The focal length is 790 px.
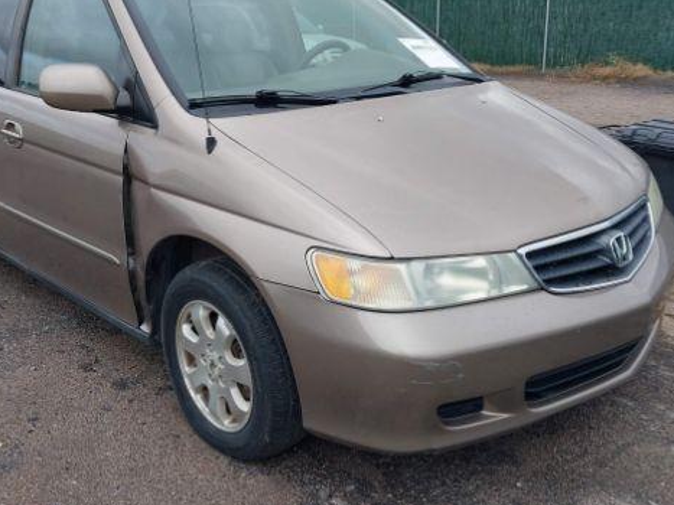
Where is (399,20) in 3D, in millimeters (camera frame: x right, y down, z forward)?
(311, -1163, 3953)

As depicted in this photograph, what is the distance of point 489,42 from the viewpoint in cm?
1795

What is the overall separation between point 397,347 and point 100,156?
1.54 m

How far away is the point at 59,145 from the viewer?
3304mm

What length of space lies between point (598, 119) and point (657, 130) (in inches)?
228

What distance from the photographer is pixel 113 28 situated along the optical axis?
10.2 feet

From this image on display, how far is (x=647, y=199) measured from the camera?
3.00m

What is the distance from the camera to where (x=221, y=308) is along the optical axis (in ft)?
8.59

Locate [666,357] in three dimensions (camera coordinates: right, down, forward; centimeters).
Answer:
(147, 47, 362)

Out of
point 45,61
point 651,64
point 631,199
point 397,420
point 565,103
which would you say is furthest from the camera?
point 651,64

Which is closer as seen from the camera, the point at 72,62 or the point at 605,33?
the point at 72,62

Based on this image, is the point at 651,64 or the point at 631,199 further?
the point at 651,64

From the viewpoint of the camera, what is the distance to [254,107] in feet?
9.56

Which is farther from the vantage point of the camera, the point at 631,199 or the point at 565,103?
the point at 565,103

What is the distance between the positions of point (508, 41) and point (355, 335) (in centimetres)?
1652

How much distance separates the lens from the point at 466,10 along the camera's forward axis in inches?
719

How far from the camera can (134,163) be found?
116 inches

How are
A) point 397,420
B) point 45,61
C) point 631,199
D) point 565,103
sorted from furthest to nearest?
point 565,103, point 45,61, point 631,199, point 397,420

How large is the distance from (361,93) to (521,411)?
142cm

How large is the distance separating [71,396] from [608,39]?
49.1 ft

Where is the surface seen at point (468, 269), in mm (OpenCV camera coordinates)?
(385, 48, 2343)

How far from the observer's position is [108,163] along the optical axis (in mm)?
3056

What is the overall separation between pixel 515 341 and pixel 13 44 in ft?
9.15
